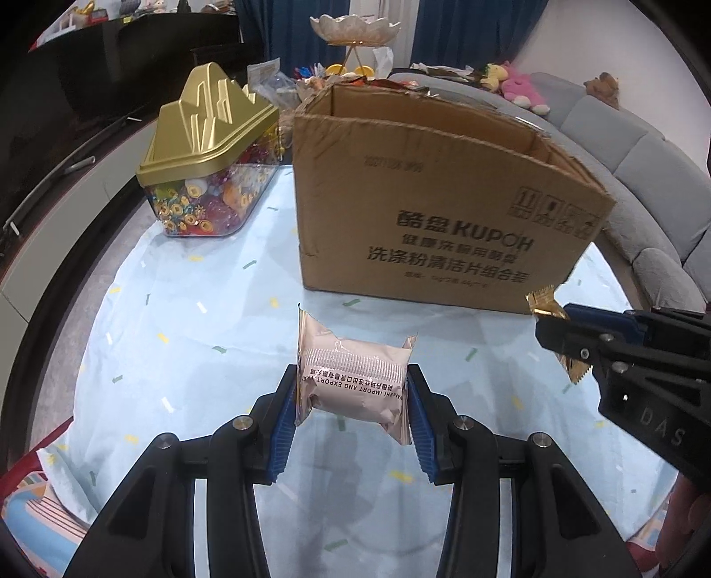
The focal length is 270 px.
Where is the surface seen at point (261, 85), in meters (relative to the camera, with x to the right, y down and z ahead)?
(-0.172, -0.409, 0.373)

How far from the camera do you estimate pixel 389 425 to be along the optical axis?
103mm

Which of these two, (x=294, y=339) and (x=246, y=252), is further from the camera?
(x=246, y=252)

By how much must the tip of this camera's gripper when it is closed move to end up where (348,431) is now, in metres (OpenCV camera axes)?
(-0.002, 0.053, 0.042)

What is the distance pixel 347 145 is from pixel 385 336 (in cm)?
14.6

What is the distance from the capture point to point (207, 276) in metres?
0.245

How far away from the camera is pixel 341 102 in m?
0.220

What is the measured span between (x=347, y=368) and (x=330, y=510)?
0.116 meters

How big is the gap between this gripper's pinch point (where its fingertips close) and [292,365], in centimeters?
3.3

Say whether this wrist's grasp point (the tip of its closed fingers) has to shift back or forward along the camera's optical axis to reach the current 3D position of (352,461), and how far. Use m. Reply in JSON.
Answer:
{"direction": "forward", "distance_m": 0.029}

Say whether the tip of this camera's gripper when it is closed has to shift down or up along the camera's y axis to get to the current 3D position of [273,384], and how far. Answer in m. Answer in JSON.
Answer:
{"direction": "down", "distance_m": 0.026}

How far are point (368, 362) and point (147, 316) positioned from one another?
9.18 inches

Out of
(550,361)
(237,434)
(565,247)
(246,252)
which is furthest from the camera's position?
(246,252)

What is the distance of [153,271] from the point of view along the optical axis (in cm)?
24.4

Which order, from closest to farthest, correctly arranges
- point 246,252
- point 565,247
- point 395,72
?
point 565,247, point 246,252, point 395,72

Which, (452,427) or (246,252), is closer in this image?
(452,427)

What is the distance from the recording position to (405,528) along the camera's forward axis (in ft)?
0.429

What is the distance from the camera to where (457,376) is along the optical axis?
20.0cm

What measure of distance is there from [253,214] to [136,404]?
248 millimetres

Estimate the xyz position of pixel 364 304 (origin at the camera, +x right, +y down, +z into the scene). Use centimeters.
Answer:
(1.1, 0.2, 23.5)

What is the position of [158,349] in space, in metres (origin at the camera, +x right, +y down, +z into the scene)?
(-0.170, 0.041, 0.194)

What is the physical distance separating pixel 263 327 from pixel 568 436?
0.286 metres

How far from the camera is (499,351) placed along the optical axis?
0.214m

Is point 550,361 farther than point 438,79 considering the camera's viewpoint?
No

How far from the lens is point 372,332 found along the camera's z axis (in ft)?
0.722

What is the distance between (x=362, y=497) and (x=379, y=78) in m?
0.920

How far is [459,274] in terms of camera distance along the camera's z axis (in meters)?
0.203
